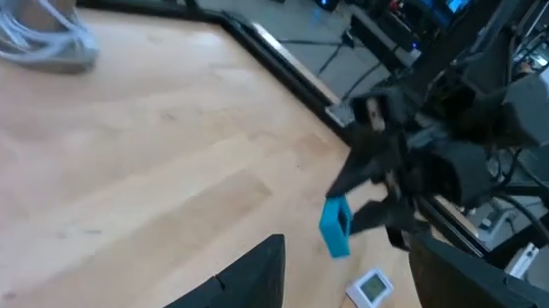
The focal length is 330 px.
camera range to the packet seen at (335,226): 0.264m
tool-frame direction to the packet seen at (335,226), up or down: down
